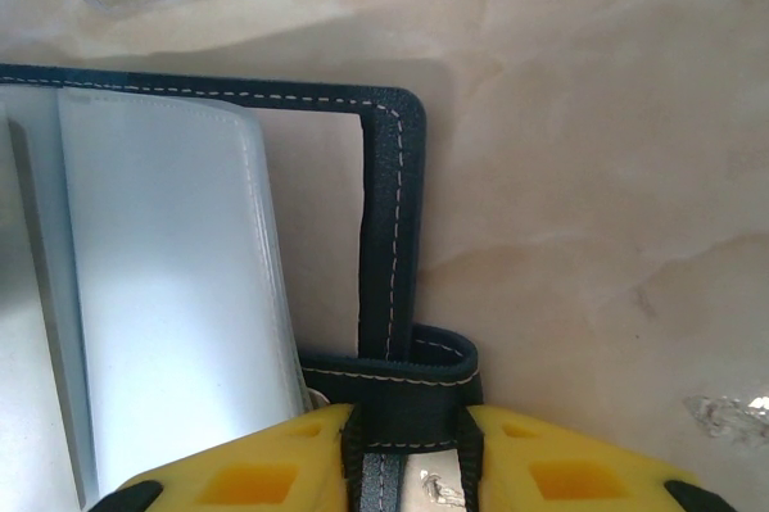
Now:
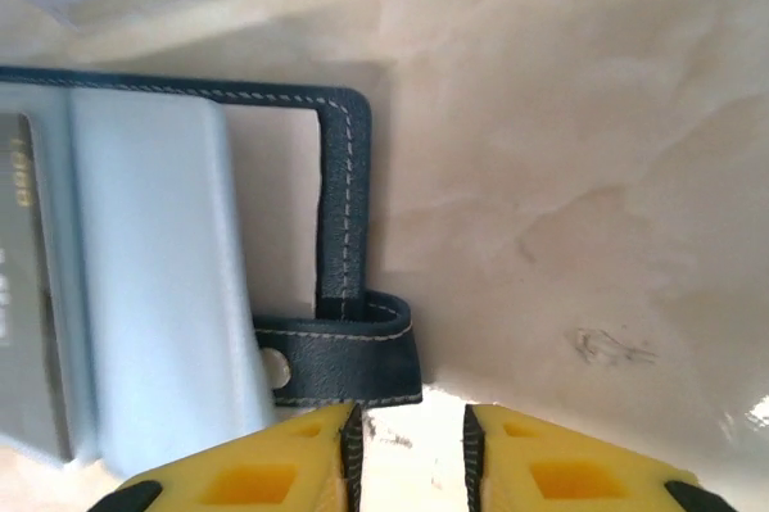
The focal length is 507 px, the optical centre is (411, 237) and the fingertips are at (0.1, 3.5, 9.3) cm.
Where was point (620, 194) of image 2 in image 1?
out of view
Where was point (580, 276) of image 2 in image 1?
[712, 337]
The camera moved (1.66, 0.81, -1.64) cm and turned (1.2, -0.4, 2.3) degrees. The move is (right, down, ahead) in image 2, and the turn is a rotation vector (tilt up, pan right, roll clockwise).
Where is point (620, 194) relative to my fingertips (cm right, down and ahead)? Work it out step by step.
In image 1: out of view, so can't triangulate
Depth by eye: about 9.0 cm
Right of the camera = (x - centre x) * depth / focal length = (620 - 411) * 9.0 / 507 = 3.7 cm
Down from the camera = (y - centre y) * depth / focal length = (194 - 237) * 9.0 / 507 = -0.8 cm
From the fingertips = (right, down, depth) - fingertips = (3.7, -0.8, 9.0) - (0.1, 3.5, 9.3) = (3.6, -4.3, -0.3) cm
Is that point where the fingertips would close? no
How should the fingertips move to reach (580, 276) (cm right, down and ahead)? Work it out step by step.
In image 1: (712, 337)
Lens distortion: small
With the camera's turn undone = (712, 337) rotated by (-1.2, 0.4, -2.3) degrees = (722, 336)
Disparity in x = 722 - 580 = 142 px
Pixels from centre = 722 - 411 = 311 px
Depth = (focal length * move right - pixels from centre * move ahead) / disparity = (507 * 1.66 - 311 * (-1.64)) / 142 = (841.62 - (-510.04)) / 142 = 1351.66 / 142 = 9.5 cm
Right of the camera = (x - centre x) * depth / focal length = (580 - 411) * 9.5 / 507 = 3.2 cm
Down from the camera = (y - centre y) * depth / focal length = (276 - 237) * 9.5 / 507 = 0.7 cm
From the fingertips = (right, down, depth) - fingertips = (3.2, 0.7, 9.5) - (0.1, 3.5, 9.3) = (3.1, -2.8, 0.2) cm
Is that point where the fingertips would close? no
